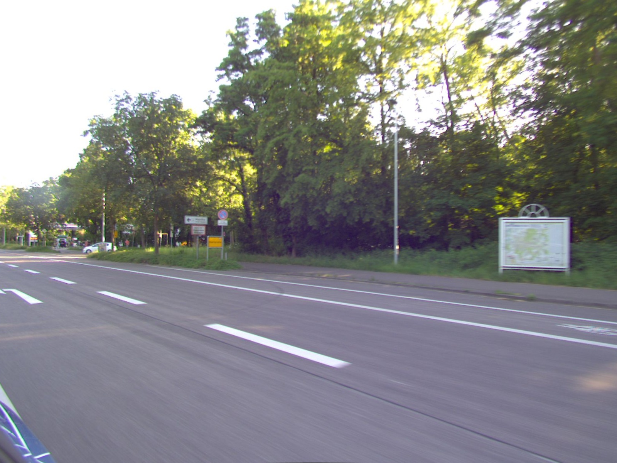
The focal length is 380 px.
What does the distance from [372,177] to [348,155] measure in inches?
78.9

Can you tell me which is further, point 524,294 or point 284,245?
point 284,245

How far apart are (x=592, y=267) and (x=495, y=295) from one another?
5325mm

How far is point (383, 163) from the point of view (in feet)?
77.5

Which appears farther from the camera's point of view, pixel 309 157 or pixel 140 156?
pixel 140 156

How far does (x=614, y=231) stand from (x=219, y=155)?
24.3 meters

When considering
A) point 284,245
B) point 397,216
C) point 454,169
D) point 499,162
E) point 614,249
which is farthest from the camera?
point 284,245

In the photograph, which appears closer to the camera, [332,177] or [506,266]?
[506,266]

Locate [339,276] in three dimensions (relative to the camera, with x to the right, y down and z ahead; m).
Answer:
(1.45, 2.04, 17.93)

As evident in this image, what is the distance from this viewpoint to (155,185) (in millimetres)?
25553

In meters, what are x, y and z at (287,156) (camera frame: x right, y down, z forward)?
(-1.13, -4.00, 21.09)

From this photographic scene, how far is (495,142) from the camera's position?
1909cm

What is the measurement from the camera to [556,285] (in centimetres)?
1376

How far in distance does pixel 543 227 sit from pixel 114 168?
23709 mm

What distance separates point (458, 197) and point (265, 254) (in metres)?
16.4

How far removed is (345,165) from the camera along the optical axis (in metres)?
21.3

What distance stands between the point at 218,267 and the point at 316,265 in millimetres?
5763

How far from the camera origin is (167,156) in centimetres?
2885

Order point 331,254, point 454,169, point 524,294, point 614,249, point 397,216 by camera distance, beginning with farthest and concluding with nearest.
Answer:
point 331,254, point 397,216, point 454,169, point 614,249, point 524,294

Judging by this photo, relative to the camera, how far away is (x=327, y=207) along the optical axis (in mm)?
20408

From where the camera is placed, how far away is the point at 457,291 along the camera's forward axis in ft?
43.2

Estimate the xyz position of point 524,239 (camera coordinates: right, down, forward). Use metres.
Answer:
(8.74, 0.33, 15.40)

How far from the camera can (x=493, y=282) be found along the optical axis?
14.9 metres
